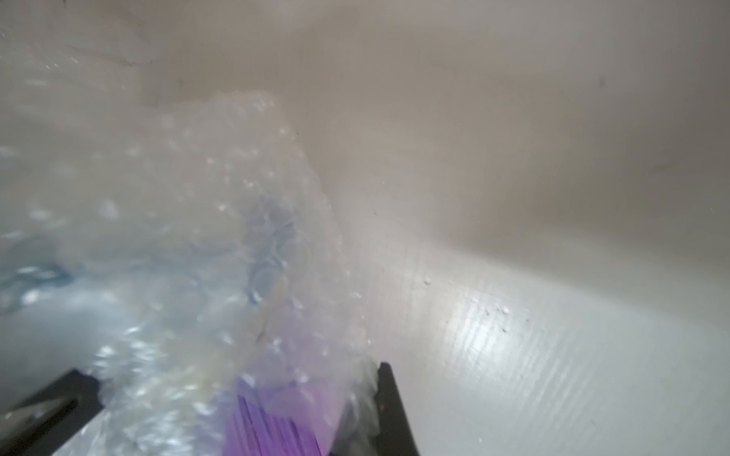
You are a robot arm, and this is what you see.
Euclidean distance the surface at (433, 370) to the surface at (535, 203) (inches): 3.5
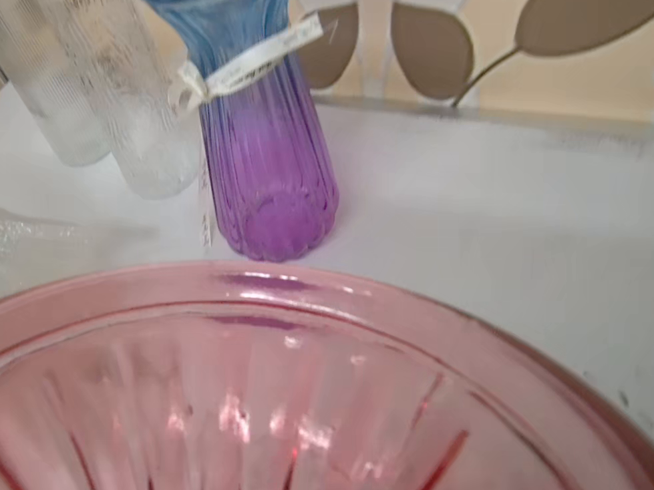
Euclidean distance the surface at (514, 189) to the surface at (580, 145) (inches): 2.7
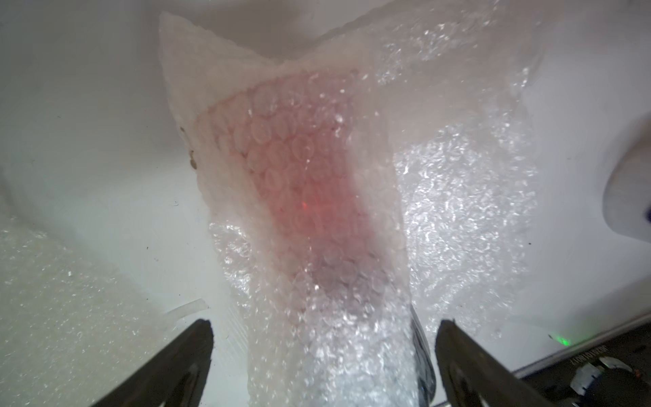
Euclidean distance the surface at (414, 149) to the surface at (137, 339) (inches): 11.9
